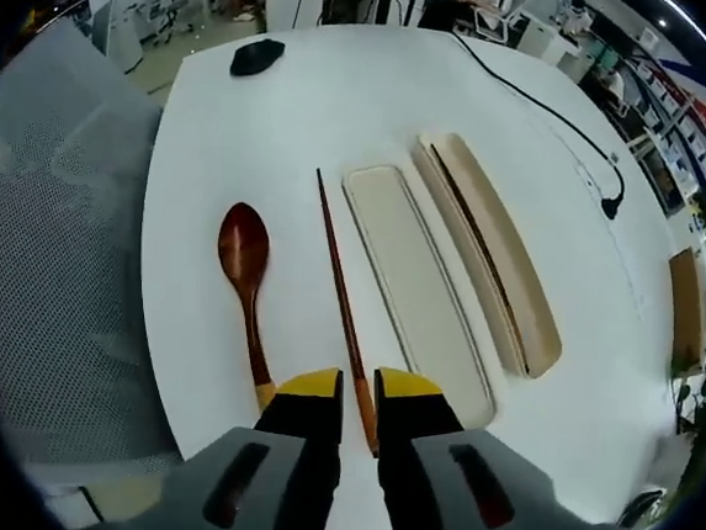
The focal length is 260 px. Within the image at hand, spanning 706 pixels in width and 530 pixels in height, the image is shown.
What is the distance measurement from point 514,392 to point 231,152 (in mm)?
348

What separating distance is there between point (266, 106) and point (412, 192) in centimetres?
19.8

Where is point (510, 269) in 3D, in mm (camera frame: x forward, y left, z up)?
(199, -138, -5)

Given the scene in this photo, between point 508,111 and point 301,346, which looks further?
point 508,111

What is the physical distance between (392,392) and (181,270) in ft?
0.608

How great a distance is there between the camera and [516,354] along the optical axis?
0.585 feet

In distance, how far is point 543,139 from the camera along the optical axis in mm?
298

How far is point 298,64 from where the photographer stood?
0.294 metres

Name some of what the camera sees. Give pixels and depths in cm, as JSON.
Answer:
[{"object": "spoon", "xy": [244, 261], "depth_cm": 17.5}]

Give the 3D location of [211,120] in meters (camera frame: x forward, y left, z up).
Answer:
(0.241, 0.169, 0.170)

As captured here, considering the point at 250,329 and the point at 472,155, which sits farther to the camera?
the point at 472,155

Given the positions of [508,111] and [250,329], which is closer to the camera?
[250,329]

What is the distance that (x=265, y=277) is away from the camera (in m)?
0.187

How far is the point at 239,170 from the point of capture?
21.8 cm

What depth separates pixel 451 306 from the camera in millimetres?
193

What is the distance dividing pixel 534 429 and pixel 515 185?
0.857ft

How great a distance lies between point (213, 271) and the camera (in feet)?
0.604

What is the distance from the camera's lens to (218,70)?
0.927 ft
